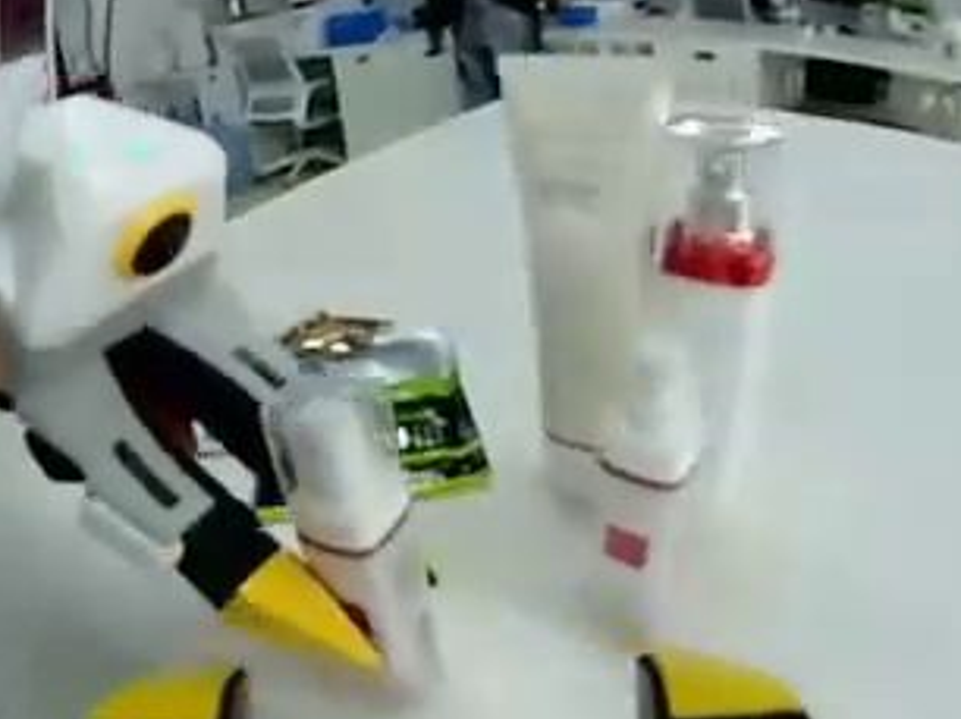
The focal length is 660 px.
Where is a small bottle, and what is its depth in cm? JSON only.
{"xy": [334, 441], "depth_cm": 15.7}
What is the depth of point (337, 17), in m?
2.889
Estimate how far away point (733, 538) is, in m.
0.252
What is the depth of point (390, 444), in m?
0.171
